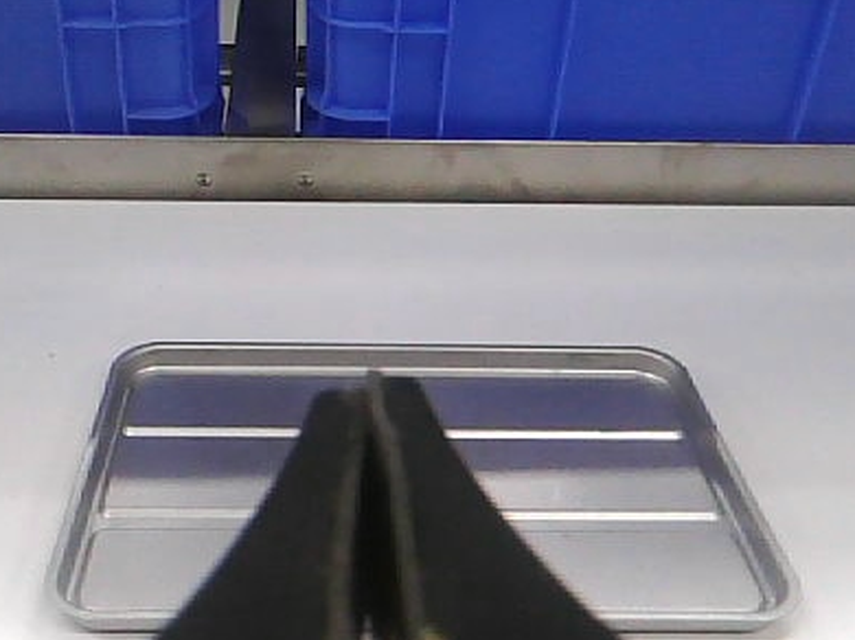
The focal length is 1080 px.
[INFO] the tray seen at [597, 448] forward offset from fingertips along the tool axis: 25 cm
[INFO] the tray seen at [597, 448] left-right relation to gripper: Right
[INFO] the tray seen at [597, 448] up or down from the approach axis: Down
